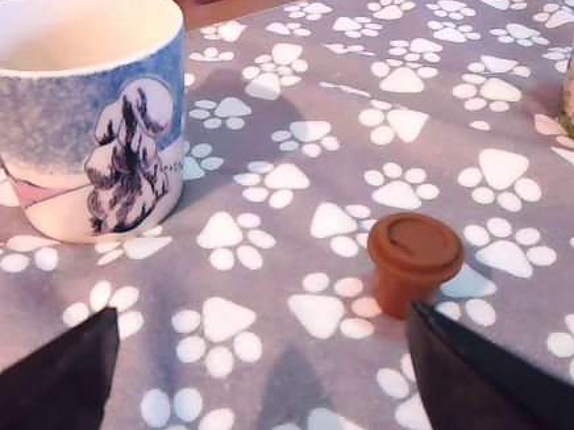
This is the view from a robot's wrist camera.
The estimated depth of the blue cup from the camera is 7 inches.
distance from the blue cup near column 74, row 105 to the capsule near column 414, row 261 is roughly 5 inches
